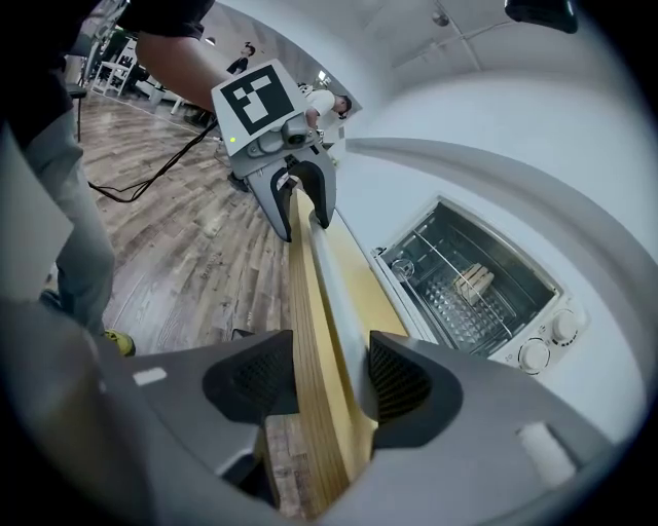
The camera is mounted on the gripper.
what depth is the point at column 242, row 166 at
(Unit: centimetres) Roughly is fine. 14 centimetres
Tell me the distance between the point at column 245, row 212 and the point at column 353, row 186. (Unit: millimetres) 1168 millimetres
